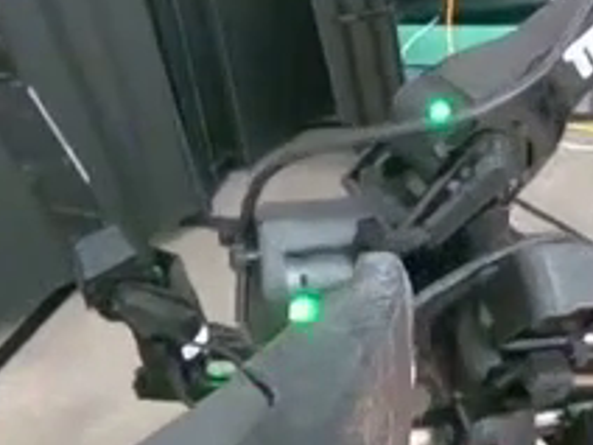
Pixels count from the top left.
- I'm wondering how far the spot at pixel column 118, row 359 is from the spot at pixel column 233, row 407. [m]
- ~2.411 m
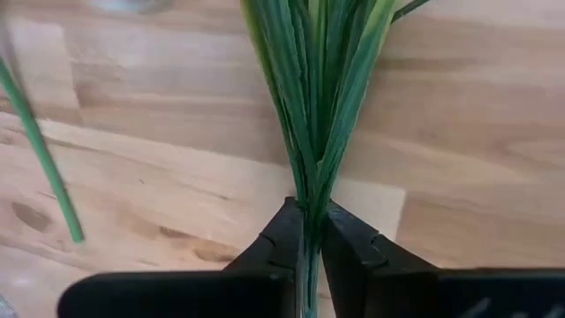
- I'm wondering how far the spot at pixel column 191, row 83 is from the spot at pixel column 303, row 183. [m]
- ~0.056 m
